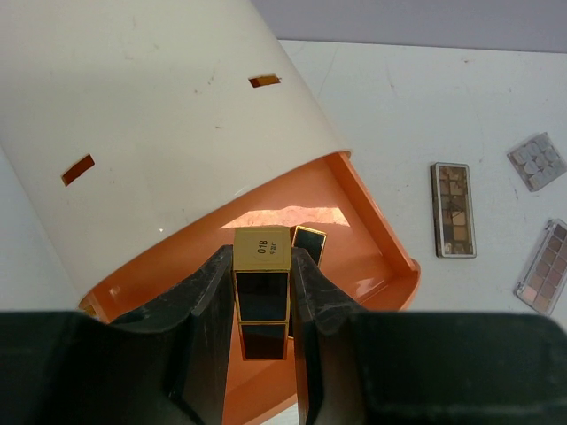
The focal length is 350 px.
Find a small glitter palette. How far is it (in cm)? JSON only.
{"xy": [536, 159], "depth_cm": 49.9}
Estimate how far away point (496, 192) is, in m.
0.490
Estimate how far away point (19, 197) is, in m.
0.399
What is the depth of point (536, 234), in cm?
48.7
